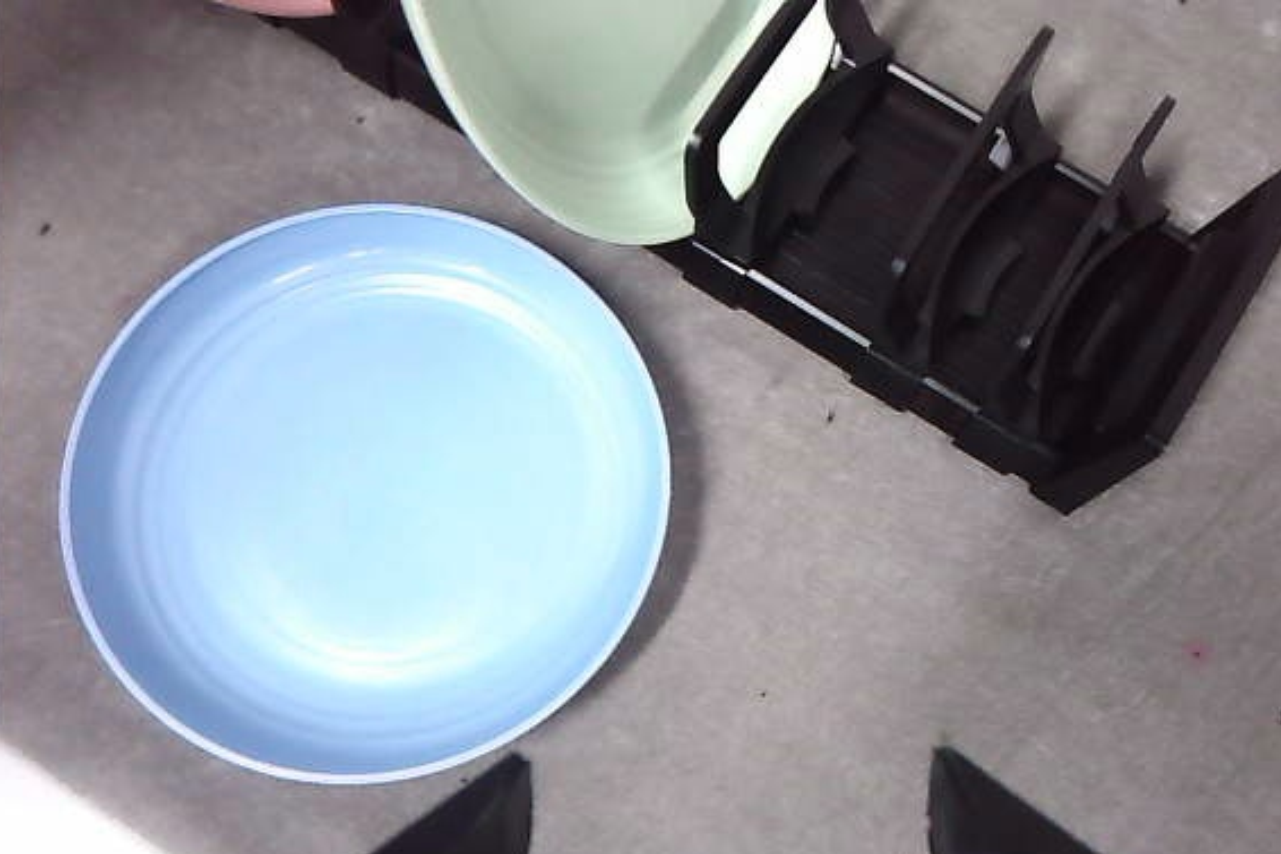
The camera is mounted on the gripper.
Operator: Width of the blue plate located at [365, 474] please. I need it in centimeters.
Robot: Looks like 19.8 cm.
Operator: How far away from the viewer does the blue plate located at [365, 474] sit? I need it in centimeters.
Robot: Around 36.3 cm.
